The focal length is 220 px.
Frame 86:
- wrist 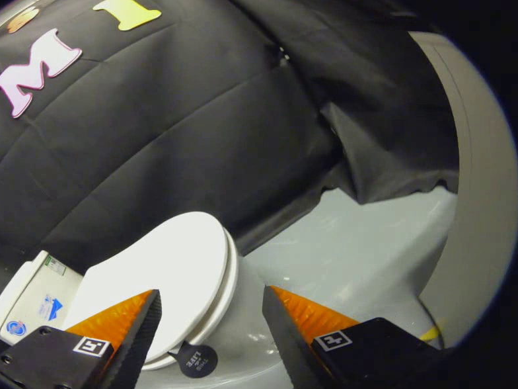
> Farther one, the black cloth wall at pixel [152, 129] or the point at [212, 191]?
The point at [212, 191]
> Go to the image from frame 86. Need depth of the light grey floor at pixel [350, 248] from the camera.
0.576 m
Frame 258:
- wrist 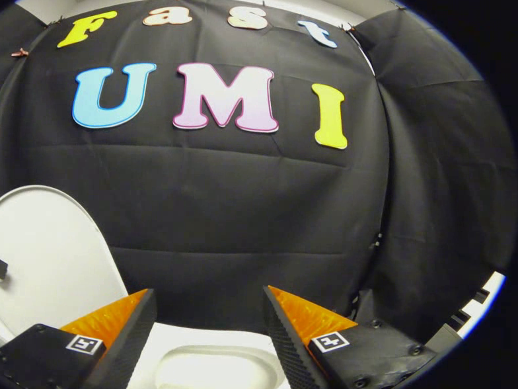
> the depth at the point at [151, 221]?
0.622 m
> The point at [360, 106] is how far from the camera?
0.865 m
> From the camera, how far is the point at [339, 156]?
0.823 m
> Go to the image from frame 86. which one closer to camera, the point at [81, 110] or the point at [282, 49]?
The point at [81, 110]
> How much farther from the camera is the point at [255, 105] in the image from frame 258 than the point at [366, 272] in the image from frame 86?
0.240 m
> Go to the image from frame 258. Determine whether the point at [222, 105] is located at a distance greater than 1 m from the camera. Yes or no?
No
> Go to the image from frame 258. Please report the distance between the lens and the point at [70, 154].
0.522 m
